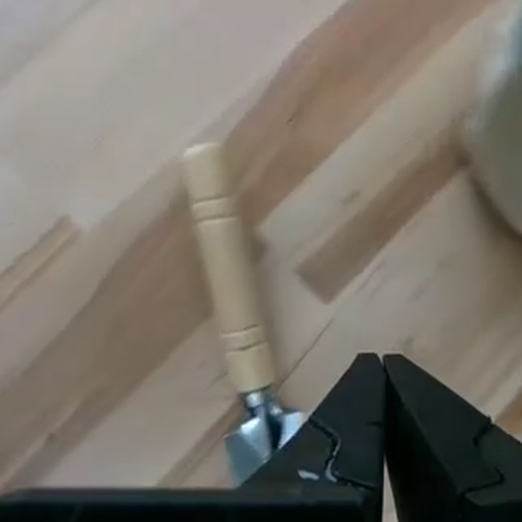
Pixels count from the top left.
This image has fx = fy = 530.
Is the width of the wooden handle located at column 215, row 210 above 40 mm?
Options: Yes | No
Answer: No
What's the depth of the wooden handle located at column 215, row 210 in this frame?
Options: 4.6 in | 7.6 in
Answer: 7.6 in
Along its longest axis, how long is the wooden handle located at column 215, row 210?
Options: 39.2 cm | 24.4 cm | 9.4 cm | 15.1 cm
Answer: 9.4 cm
